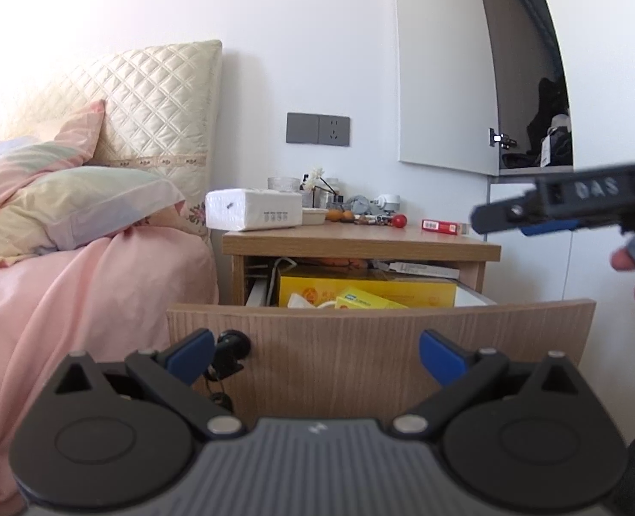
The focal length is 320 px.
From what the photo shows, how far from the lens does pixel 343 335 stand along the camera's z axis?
0.679ft

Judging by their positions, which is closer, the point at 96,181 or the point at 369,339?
the point at 369,339

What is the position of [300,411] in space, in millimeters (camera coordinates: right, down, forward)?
(-13, 113, 215)

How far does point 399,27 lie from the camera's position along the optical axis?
745mm

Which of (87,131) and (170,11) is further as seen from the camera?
(170,11)

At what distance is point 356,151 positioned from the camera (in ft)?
2.720

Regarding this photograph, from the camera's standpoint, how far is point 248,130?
0.781 meters

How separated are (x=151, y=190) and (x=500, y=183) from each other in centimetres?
93.9

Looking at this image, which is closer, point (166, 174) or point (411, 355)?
point (411, 355)

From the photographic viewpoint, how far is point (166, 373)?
3.07 inches

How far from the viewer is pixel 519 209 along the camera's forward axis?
0.503 feet

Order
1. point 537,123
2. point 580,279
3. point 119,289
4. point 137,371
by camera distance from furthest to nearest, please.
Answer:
point 537,123 → point 580,279 → point 119,289 → point 137,371

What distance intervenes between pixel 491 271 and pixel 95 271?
991 mm

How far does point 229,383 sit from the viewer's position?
0.209m

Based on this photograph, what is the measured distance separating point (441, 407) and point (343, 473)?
1.21 inches

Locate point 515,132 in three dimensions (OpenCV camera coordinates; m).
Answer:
(0.654, -0.415, 0.840)

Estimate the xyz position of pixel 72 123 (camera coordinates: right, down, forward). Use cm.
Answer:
(-56.6, -31.0, 51.7)

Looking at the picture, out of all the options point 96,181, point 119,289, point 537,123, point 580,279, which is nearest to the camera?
point 119,289

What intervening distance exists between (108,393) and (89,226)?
392 millimetres

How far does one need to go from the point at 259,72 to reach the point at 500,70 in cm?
78.6

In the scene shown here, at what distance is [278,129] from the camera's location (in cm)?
79.1

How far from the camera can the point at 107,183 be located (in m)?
0.383

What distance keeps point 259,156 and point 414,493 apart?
0.835 metres
